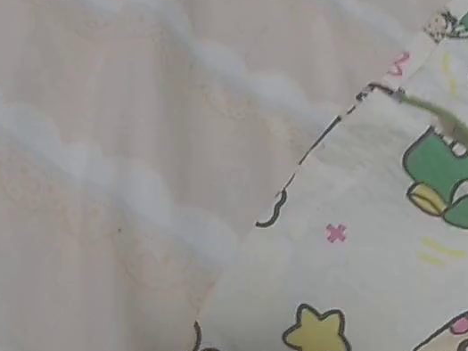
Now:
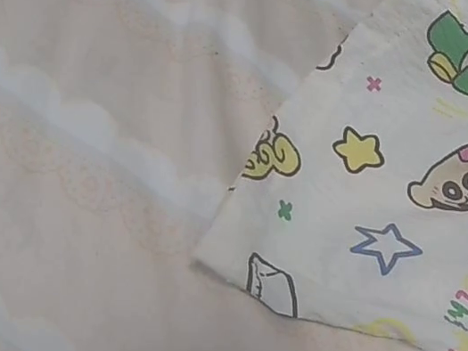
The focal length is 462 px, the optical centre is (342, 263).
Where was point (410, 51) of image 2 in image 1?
[382, 184]
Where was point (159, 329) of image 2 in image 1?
out of view
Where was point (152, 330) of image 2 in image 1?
out of view
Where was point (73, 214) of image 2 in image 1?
out of view
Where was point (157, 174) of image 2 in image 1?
out of view
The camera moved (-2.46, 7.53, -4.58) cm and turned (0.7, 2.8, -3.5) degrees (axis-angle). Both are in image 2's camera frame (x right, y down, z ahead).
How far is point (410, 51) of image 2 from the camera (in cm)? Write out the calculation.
Same point in image 1: (382, 184)
Lens distortion: too large to triangulate
Estimated depth ≈ 20.4 cm
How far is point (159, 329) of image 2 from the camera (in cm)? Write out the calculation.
Same point in image 1: out of view, so can't triangulate
Estimated depth ≈ 15.4 cm
